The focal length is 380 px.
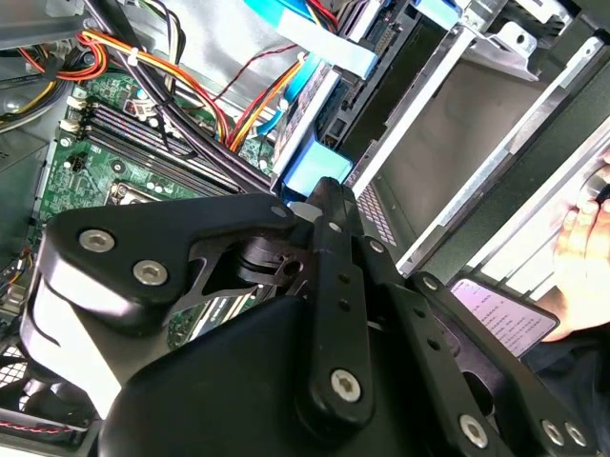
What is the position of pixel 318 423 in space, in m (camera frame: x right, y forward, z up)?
(0.002, 0.060, -0.032)

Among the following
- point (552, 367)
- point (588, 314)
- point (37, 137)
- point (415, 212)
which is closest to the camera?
point (415, 212)

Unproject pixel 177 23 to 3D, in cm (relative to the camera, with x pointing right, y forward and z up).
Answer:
(-8.0, 23.8, 12.9)

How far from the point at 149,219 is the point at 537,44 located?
0.528 feet

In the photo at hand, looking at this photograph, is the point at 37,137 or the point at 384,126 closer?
the point at 384,126

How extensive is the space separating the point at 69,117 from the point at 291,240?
0.256 meters

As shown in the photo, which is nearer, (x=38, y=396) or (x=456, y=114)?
(x=456, y=114)

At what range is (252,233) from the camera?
10.5 centimetres

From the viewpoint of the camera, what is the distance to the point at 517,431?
84mm

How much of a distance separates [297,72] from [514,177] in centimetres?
13.7

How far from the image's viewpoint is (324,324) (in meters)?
0.076

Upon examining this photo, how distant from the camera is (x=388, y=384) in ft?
0.260

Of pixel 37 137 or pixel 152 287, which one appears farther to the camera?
pixel 37 137

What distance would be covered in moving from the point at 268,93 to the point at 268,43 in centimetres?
7.3

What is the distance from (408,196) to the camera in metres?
0.268

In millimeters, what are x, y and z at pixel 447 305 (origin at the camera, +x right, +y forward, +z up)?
(43, 113, -24)

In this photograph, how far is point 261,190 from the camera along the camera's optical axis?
25.7 cm

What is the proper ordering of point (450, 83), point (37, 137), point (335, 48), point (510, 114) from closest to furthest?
point (335, 48) < point (510, 114) < point (450, 83) < point (37, 137)

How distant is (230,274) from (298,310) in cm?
3.1

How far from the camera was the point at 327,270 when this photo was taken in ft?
0.304

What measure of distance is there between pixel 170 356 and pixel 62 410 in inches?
11.90

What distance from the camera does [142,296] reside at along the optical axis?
2.62 inches

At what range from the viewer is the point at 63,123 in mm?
282
